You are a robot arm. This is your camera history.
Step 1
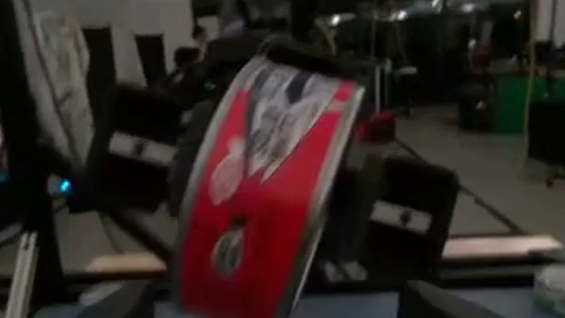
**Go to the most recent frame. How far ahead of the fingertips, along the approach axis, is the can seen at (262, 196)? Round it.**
2 centimetres.

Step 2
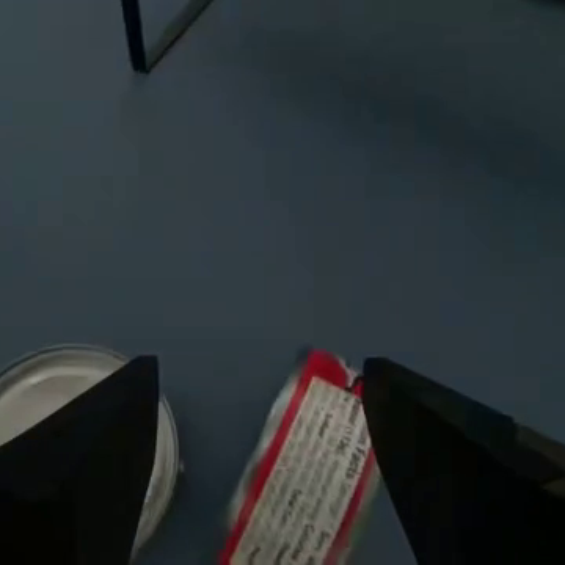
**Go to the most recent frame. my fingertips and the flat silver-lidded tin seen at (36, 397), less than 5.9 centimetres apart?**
Nope.

